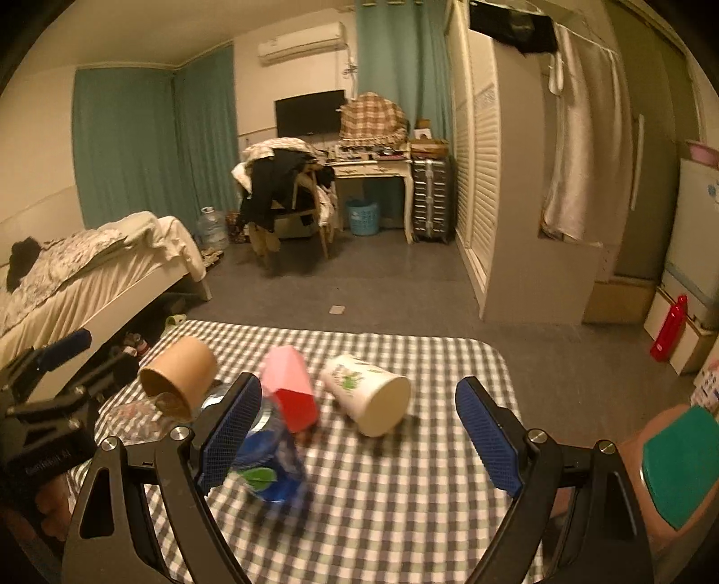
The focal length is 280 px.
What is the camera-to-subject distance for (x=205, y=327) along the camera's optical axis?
17.94 inches

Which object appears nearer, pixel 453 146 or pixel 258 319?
pixel 258 319

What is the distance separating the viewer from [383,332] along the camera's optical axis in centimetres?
125.8

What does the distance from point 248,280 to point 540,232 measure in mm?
1790

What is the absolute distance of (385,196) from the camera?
8.030ft

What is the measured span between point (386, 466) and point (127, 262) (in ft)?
4.618

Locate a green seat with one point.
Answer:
(681, 476)

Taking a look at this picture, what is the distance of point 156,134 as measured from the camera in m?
2.167

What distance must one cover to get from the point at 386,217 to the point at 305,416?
2489 millimetres

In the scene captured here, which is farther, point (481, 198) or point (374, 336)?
point (481, 198)

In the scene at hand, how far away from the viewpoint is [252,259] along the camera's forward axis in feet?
7.213

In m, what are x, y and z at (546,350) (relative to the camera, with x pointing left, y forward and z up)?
(-0.847, 1.034, -0.222)

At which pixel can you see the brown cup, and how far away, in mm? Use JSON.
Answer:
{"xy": [180, 375], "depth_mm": 256}

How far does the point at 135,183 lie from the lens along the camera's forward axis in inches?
82.99

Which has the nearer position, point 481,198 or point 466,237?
point 481,198

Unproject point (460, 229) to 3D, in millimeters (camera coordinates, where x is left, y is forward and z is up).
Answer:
(-817, 2081, 579)

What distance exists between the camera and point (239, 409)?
0.090m

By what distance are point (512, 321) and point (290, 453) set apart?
1318 mm

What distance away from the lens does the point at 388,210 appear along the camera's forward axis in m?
2.512
